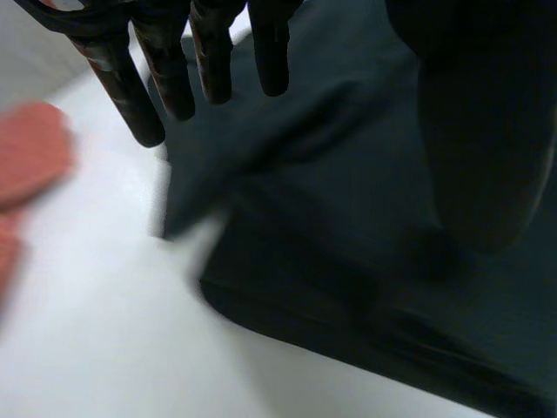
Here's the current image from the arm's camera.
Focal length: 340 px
**Question:** Pick the farther one: the point at [227, 234] or the point at [320, 333]. Reply in plain English.
**Answer:** Checking the point at [227, 234] against the point at [320, 333], the farther from the camera turns out to be the point at [227, 234].

**Question:** depth from camera for the point at [101, 209]
I need it in millimeters. Reply in plain English.
**Answer:** The picture puts the point at [101, 209] at a depth of 319 millimetres.

**Question:** Would you say the point at [50, 253] is behind the point at [64, 374], depth-wise, from the camera's view?
**Answer:** yes

**Question:** Tell me the distance from the camera to the point at [231, 270]. I need it in millimeters. Reply in plain English.
**Answer:** The camera is separated from the point at [231, 270] by 220 millimetres.

